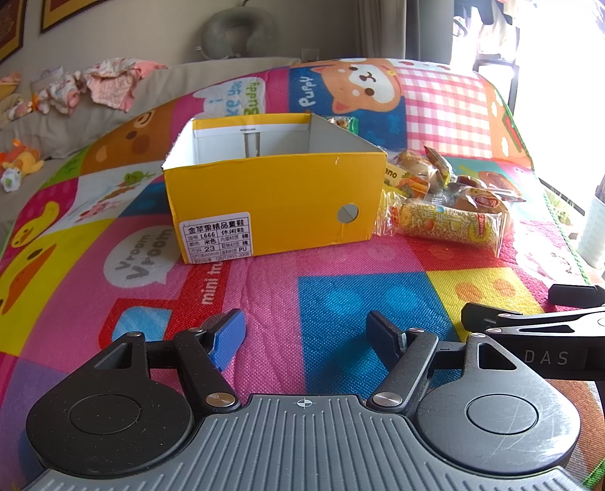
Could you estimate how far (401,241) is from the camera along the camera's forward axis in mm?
237

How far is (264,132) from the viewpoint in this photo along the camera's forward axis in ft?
1.047

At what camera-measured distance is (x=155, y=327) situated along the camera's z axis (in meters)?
0.148

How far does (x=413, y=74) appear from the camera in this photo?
1.386 ft

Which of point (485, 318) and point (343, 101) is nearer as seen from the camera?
point (485, 318)

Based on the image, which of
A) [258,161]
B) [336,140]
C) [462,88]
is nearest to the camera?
[258,161]

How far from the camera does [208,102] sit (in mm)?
404

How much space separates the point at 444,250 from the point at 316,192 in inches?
5.00

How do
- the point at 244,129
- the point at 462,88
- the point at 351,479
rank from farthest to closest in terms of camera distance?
1. the point at 462,88
2. the point at 244,129
3. the point at 351,479

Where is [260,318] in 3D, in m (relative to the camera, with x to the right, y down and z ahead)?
(-0.028, 0.041, 0.165)

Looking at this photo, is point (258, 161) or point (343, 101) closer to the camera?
point (258, 161)

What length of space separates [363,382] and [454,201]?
22.6 centimetres

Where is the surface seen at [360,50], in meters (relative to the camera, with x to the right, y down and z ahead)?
(0.194, -0.720, 0.813)

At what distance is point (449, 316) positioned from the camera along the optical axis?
0.555 ft

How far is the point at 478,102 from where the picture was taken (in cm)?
42.5

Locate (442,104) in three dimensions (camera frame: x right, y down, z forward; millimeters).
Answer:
(246, -266, 419)

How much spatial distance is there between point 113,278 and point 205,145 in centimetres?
20.4

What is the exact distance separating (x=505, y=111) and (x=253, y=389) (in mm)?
652

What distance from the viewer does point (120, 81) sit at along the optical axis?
31.49 inches

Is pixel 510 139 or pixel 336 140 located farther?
pixel 510 139

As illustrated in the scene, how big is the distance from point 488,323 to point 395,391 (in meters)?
0.107

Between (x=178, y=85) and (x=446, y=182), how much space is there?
1.018m

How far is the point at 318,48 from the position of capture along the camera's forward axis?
102.0cm
